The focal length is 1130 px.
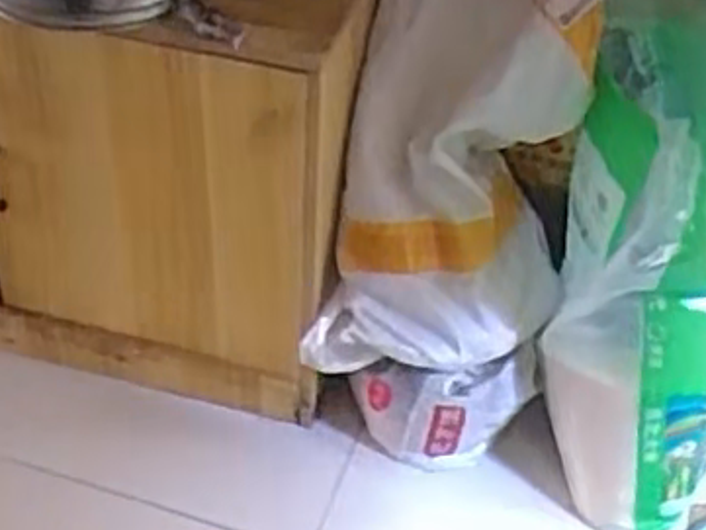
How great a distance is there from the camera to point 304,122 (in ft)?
4.143

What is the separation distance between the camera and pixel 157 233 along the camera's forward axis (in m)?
1.484

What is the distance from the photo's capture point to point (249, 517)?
158.3 centimetres

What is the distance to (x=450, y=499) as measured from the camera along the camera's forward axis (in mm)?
1629

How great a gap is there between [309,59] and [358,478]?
693 mm

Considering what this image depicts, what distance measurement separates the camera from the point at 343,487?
1605 millimetres

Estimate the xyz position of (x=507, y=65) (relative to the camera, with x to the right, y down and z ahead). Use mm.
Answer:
(176, -227, 1283)

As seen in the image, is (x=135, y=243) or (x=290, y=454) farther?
(x=290, y=454)

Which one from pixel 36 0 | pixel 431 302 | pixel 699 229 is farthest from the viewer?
pixel 431 302

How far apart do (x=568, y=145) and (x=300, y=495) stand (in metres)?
0.619

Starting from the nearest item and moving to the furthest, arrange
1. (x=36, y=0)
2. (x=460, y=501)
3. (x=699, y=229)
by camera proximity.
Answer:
1. (x=36, y=0)
2. (x=699, y=229)
3. (x=460, y=501)

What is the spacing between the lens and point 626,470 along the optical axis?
155.4cm

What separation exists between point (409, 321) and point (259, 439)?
356mm

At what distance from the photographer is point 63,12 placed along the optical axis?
117.6cm

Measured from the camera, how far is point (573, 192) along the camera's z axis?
1595 mm

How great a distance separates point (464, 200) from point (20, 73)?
564mm

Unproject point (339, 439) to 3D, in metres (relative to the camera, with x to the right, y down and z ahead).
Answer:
(-0.020, 0.260, 1.685)

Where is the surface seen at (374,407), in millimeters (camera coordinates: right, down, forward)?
(31, 204, 1616)

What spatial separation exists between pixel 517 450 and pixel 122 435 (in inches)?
22.74

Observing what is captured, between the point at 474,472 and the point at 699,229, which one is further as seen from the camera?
the point at 474,472

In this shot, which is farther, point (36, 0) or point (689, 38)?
point (689, 38)

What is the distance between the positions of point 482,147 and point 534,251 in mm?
162

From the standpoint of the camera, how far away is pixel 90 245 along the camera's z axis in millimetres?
1521
